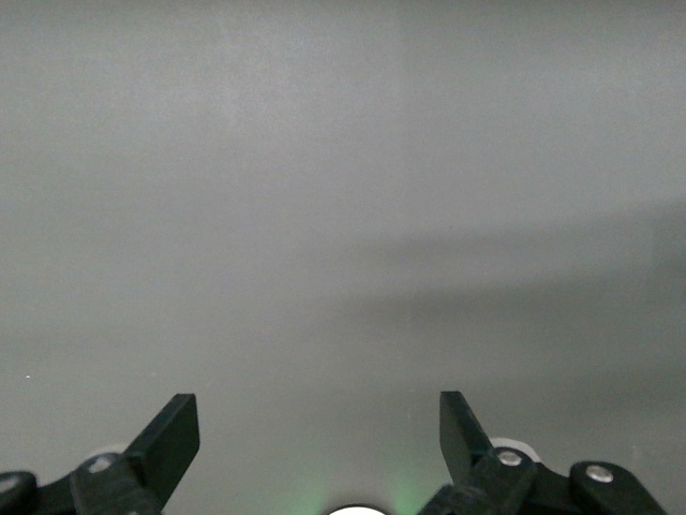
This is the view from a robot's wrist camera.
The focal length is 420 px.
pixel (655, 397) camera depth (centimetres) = 62.8
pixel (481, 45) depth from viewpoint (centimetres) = 50.1
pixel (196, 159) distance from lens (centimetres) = 53.7
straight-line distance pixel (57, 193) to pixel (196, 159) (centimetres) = 19.5
